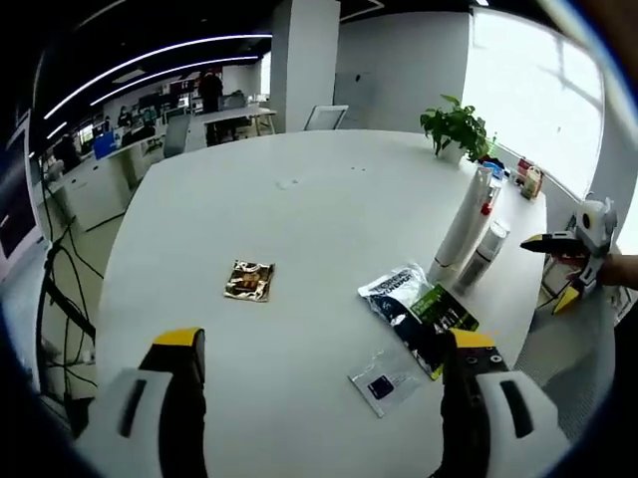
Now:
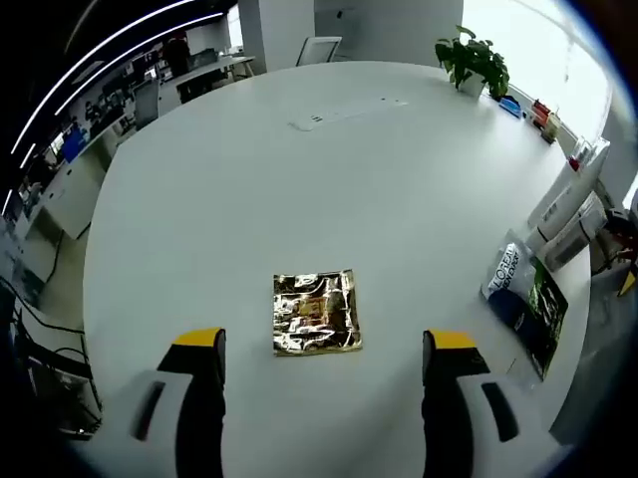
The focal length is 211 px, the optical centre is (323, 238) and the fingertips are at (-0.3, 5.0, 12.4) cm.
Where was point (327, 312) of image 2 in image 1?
[255, 282]
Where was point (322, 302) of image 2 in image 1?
[253, 276]
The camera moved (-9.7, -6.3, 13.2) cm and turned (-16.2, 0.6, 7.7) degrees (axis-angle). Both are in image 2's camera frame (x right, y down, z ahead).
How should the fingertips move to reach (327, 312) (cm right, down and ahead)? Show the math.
In image 1: (255, 282)
Lens distortion: small
With the camera's turn undone = (255, 282) rotated by (16.2, -0.6, -7.7) degrees = (257, 231)
Shift in y = 231 - 312 = -81 px
Pixels from centre = 231 - 238 = -7 px
Depth = (focal length * move down - pixels from centre * move ahead) / shift = (211 * (-6.3) - (-7) * 13.2) / (-81) = (-1329.3 - (-92.4)) / (-81) = -1236.9 / (-81) = 15.3 cm
Right of the camera: about 0.3 cm
Down from the camera: about 5.6 cm
Offset = (right, down, depth) - fingertips = (0.3, 5.6, 15.3) - (-0.3, 5.0, 12.4) = (0.6, 0.6, 2.9) cm
Between the fingers? no
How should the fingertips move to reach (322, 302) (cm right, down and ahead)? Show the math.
In image 1: (253, 276)
Lens distortion: small
With the camera's turn undone = (253, 276) rotated by (16.2, -0.6, -7.7) degrees = (253, 225)
Shift in y = 225 - 302 = -77 px
Pixels from centre = 225 - 238 = -13 px
Depth = (focal length * move down - pixels from centre * move ahead) / shift = (211 * (-6.3) - (-13) * 13.2) / (-77) = (-1329.3 - (-171.6)) / (-77) = -1157.7 / (-77) = 15.0 cm
Right of the camera = (x - centre x) * depth / focal length = (322 - 323) * 15.0 / 211 = -0.1 cm
Down from the camera = (y - centre y) * depth / focal length = (302 - 238) * 15.0 / 211 = 4.5 cm
Offset = (right, down, depth) - fingertips = (-0.1, 4.5, 15.0) - (-0.3, 5.0, 12.4) = (0.2, -0.5, 2.6) cm
Between the fingers? no
